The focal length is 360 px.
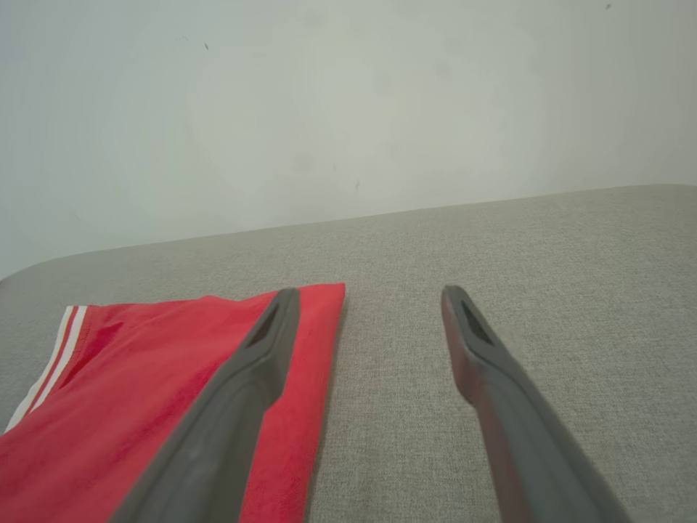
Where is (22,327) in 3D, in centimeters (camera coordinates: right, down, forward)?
(-33.7, 6.9, 38.5)

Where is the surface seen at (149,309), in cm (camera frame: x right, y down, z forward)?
(-16.6, 4.1, 31.1)

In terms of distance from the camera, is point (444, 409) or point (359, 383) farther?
point (359, 383)

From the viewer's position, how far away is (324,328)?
0.246 m

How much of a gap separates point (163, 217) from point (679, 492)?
2.644 feet

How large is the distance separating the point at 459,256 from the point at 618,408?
177mm

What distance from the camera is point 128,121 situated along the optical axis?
2.173ft

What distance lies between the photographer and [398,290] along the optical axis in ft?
0.955

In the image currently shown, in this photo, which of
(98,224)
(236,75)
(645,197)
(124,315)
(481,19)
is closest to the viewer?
(124,315)

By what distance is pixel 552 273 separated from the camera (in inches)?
10.67

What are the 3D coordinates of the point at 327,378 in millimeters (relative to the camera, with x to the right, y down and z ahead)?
(-13, 73, 222)

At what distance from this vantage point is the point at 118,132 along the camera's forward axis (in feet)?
2.213

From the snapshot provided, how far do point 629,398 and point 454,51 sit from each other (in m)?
0.510

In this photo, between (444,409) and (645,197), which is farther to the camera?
(645,197)

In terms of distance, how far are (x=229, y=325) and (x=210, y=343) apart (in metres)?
0.021

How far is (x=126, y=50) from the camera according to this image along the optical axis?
613 mm

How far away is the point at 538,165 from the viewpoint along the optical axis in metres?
0.556

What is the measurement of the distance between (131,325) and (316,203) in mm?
413

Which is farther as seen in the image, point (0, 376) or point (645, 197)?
point (645, 197)

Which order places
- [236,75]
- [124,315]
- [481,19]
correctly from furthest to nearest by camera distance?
[236,75]
[481,19]
[124,315]

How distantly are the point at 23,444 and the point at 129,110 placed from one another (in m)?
0.605

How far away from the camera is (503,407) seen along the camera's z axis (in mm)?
68

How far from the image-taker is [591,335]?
209mm
